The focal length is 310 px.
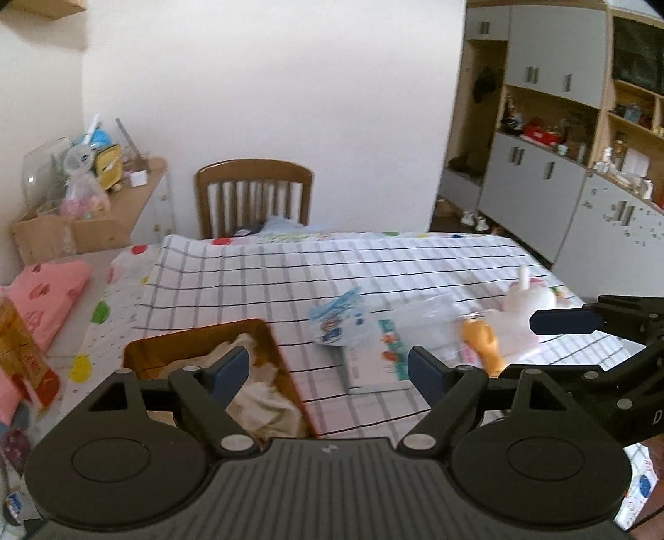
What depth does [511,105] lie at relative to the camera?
2092 millimetres

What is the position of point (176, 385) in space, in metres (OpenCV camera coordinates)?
(-0.045, 0.033, 0.081)

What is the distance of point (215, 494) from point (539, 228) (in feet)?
8.518

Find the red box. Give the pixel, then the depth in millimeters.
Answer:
(286,374), 310 millimeters

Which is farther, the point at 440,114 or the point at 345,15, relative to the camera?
the point at 440,114

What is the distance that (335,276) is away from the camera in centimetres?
55.8

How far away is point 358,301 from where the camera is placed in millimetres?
434

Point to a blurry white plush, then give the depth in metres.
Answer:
[527, 303], 0.434 metres

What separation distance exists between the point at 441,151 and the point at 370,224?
515 mm

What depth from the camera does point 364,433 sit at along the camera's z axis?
1.016ft

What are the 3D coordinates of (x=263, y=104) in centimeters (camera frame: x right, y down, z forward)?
(-24.9, -65.0, 103.3)

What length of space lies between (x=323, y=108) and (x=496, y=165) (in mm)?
1930

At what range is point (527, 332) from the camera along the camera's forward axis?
1.378 feet

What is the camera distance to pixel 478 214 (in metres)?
2.670

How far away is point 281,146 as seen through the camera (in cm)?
115.1

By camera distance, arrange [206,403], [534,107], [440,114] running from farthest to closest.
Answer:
[534,107] > [440,114] > [206,403]

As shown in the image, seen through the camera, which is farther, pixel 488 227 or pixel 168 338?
pixel 488 227

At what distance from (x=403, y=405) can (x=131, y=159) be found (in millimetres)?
1133

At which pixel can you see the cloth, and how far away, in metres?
[257, 394], 0.265 metres

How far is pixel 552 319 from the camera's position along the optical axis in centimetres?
16.9
